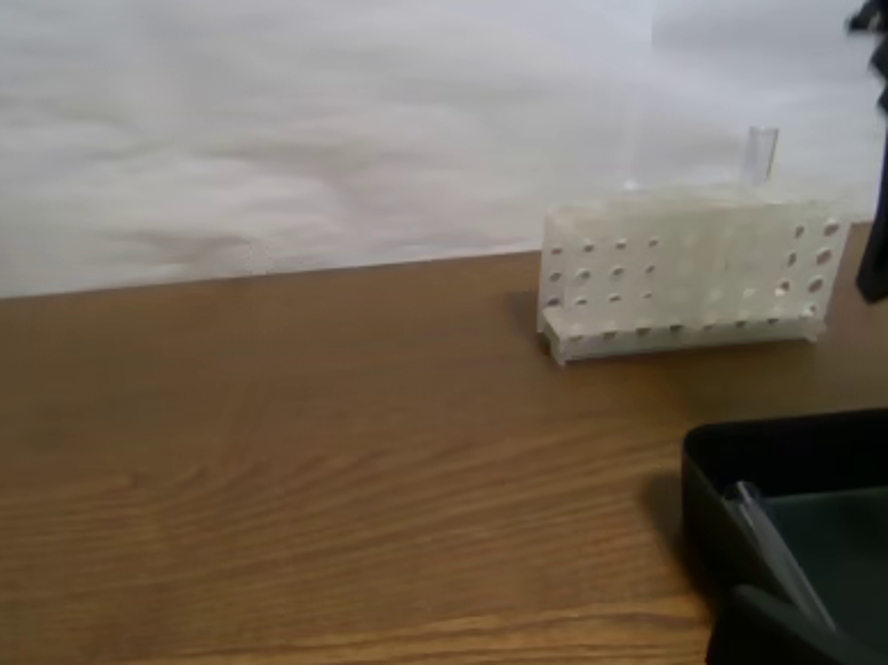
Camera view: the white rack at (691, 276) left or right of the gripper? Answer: right
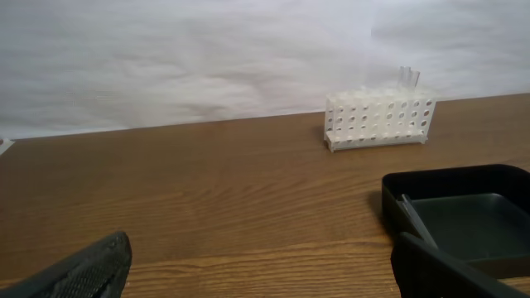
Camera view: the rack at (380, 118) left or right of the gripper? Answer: right
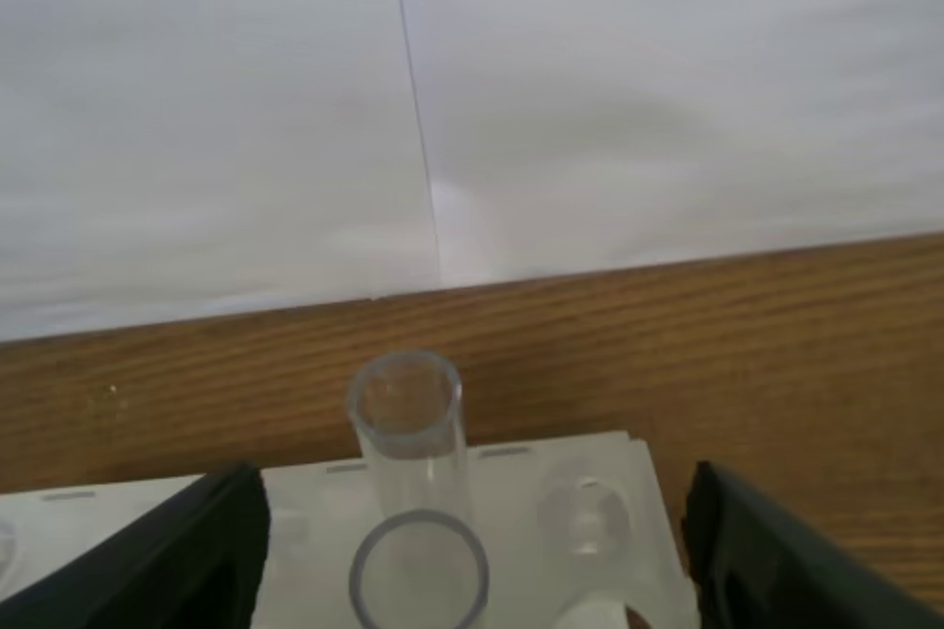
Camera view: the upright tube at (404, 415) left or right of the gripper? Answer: left
